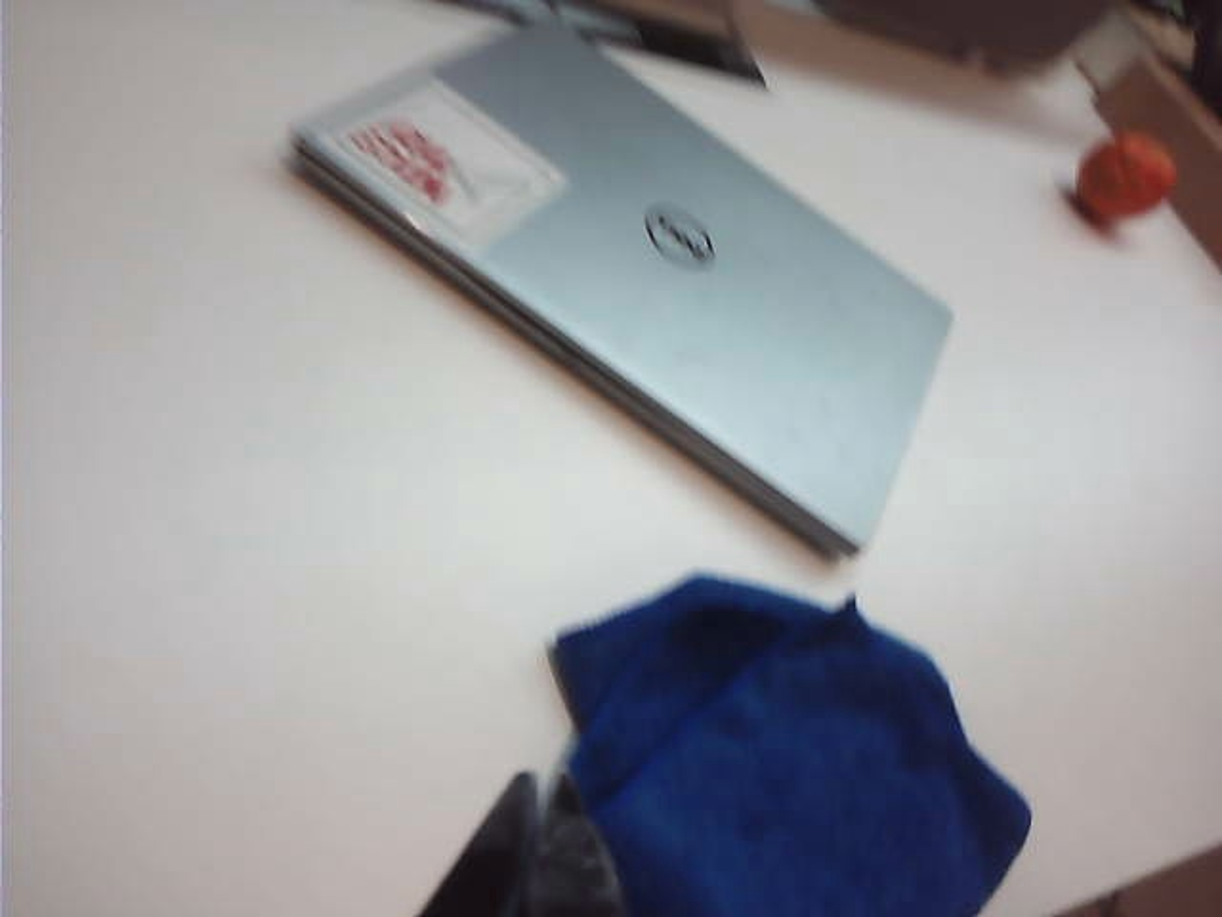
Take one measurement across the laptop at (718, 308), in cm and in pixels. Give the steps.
True size ≈ 32.1 cm
Edge pixels: (398, 74), (907, 446)
Size in pixels = sqrt((907 - 398)^2 + (446 - 74)^2) = 630 px
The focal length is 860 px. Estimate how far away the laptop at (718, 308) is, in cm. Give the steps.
Depth = focal length * true size / size in pixels = 860 * 32.1 / 630 = 43.8 cm
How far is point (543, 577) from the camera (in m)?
0.33
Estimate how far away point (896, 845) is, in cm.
31.8
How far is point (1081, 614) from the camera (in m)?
0.46
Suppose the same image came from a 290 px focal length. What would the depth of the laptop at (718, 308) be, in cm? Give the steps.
Depth = focal length * true size / size in pixels = 290 * 32.1 / 630 = 14.8 cm
